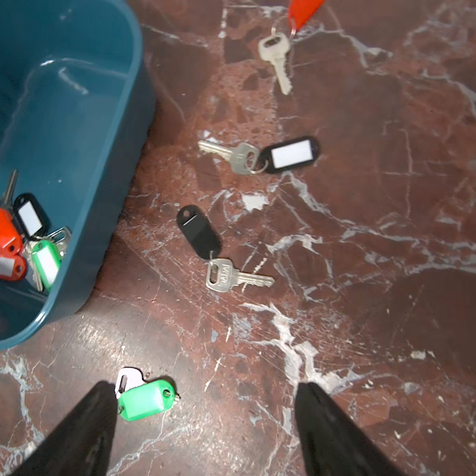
Where the white tag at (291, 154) is the reference, is the black-tagged key at (194, 223) right or left of it in the photo?
a) left
b) right
-> a
Horizontally in the frame, is the silver key at (231, 276) to the right or left of the hand?
a) right
b) left
-> a
Against the white tag, is the silver key at (231, 276) down or up in the picture?
a) up
b) down
-> b
